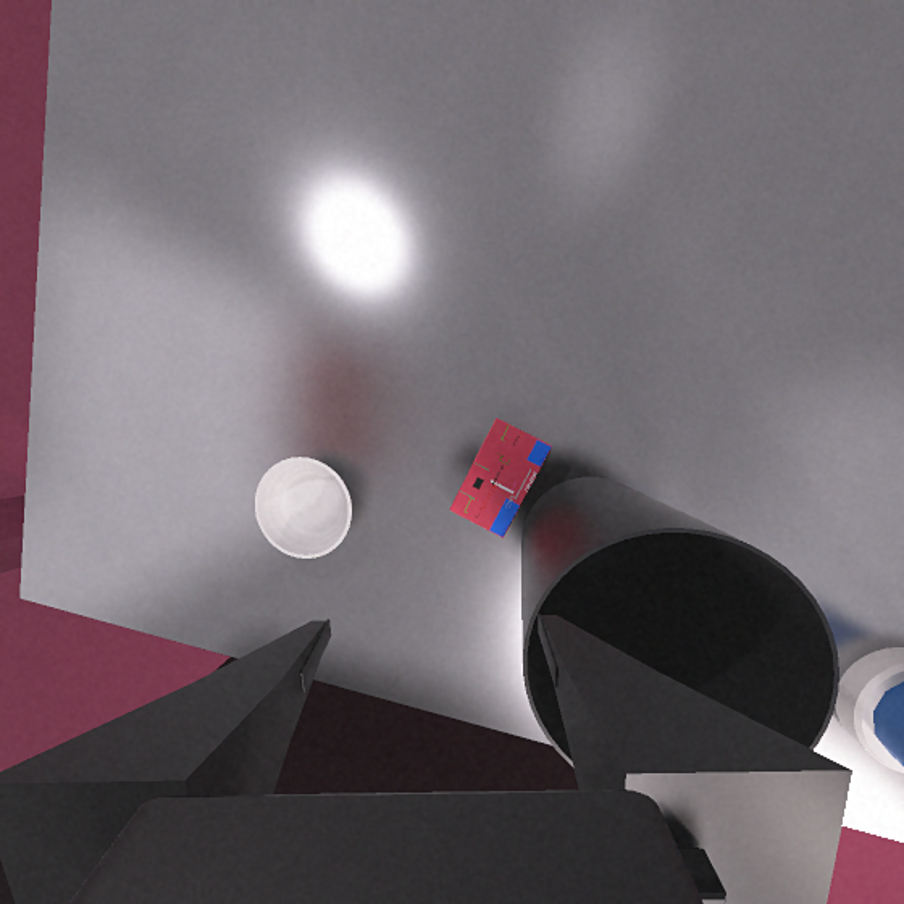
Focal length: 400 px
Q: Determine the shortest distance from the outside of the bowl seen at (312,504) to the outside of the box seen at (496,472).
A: Approx. 0.081 m.
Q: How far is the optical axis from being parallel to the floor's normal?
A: Approx. 10 deg.
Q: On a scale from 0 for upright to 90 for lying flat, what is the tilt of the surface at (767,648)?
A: Approx. 2 deg.
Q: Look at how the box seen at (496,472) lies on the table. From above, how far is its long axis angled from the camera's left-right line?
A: Approx. 64 deg.
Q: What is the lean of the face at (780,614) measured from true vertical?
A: Approx. 2 deg.
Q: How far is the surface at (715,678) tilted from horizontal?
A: Approx. 88 deg.
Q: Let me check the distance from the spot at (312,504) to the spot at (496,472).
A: Approx. 0.168 m.
